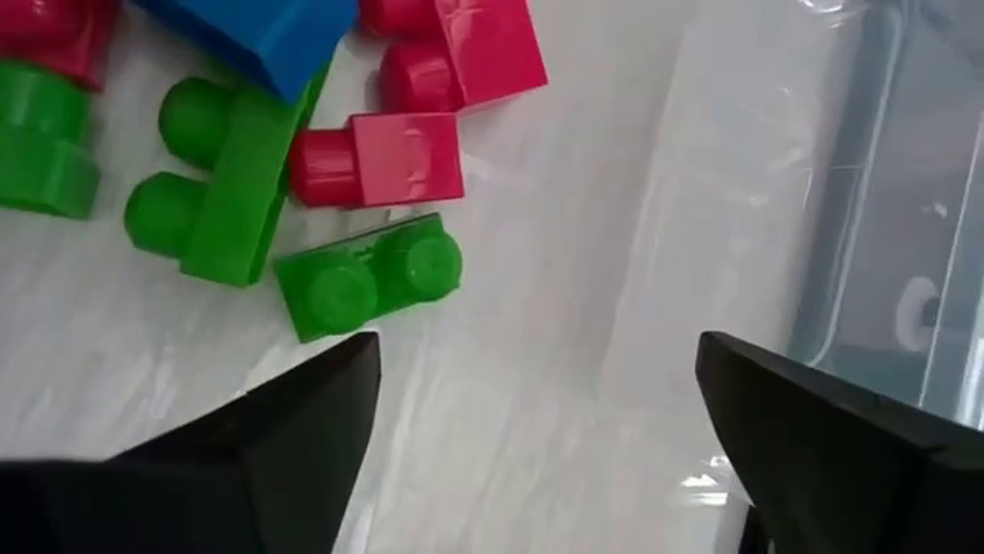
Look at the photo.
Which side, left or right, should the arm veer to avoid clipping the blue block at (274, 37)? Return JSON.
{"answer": "right"}
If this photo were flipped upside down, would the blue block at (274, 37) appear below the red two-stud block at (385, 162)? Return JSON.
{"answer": "yes"}
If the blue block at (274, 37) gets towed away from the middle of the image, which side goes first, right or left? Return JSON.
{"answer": "left"}
